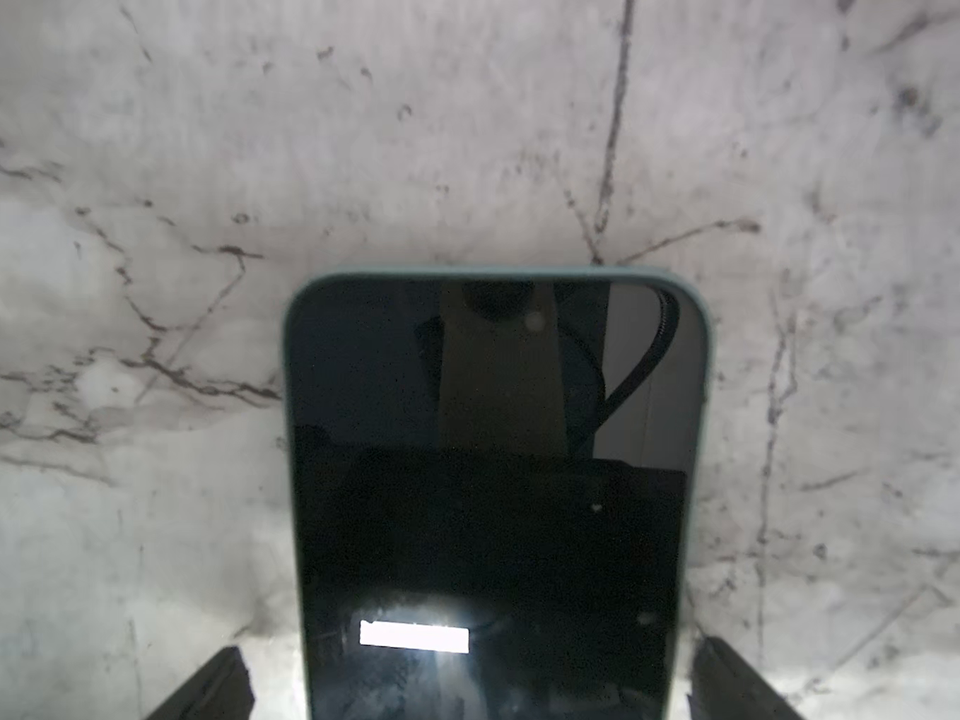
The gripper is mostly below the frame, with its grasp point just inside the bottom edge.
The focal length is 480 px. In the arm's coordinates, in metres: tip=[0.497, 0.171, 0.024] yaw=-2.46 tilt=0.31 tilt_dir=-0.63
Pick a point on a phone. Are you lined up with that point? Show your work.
Phone: at (493, 477)
Spot straight below the gripper: (448, 676)
Offset right in the picture ~ 0.008 m
Offset up in the picture ~ 0.040 m
Picture right, in the arm's axes = (cos(yaw), sin(yaw)) = (cos(-2.46), sin(-2.46)) = (-0.777, -0.630)
Picture up, in the arm's axes = (-sin(yaw), cos(yaw)) = (0.630, -0.777)
Move = offset right * picture right + offset up * picture up = 0.008 * (-0.777, -0.630) + 0.040 * (0.630, -0.777) = (0.019, -0.036) m
Target = tip + move = (0.497, 0.171) + (0.019, -0.036) = (0.516, 0.135) m
Distance to move = sqrt(0.019**2 + (-0.036)**2) = 0.041 m
Lined up (within 0.02 m)? 0.041 >= 0.02, so no
